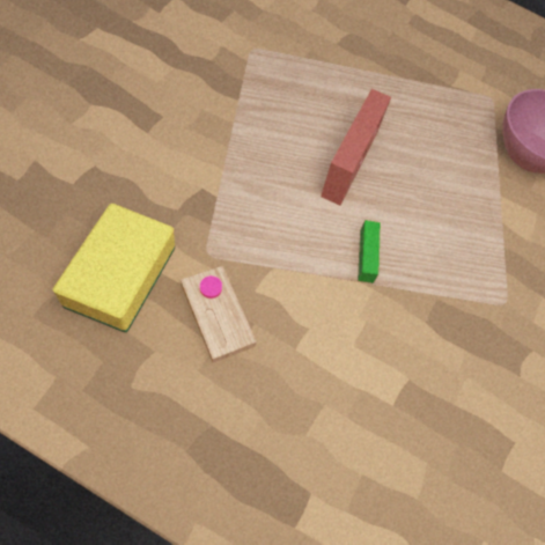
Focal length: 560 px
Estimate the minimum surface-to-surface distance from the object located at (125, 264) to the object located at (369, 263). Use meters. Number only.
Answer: 0.178
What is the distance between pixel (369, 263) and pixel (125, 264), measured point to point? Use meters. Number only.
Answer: 0.222
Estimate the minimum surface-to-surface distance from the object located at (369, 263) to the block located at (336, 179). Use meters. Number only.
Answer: 0.034
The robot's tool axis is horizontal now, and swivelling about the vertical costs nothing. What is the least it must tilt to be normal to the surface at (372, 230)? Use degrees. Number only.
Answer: 90
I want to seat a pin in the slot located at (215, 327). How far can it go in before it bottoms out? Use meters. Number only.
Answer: 0.003
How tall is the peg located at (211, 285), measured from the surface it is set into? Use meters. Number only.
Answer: 0.007
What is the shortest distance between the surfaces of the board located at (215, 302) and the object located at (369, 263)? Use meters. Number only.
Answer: 0.118
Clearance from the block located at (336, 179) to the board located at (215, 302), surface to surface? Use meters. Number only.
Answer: 0.134
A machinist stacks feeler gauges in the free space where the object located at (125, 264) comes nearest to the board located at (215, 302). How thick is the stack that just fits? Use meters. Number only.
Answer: 0.021
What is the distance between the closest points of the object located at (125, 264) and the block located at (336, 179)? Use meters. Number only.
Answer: 0.159
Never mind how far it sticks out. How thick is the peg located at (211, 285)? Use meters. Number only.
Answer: 0.020
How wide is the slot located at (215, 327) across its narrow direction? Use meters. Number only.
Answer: 0.008
